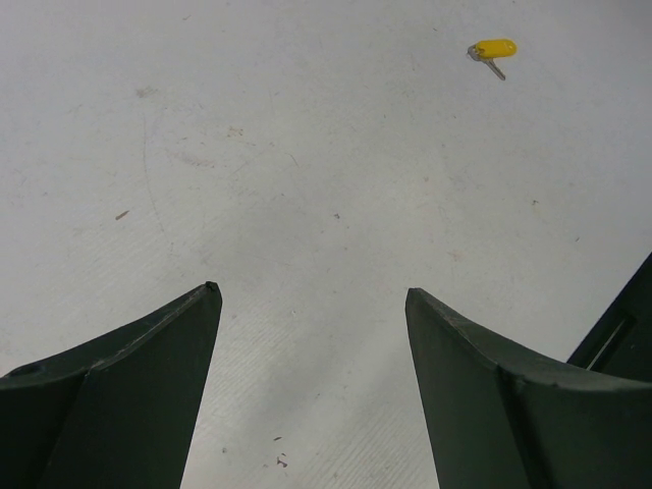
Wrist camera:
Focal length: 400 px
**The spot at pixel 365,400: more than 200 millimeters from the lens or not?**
yes

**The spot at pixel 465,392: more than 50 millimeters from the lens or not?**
yes

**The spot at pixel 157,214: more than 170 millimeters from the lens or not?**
yes

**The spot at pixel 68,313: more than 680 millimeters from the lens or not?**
no

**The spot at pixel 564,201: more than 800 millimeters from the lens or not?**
no

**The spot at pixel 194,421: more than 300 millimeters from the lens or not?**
no

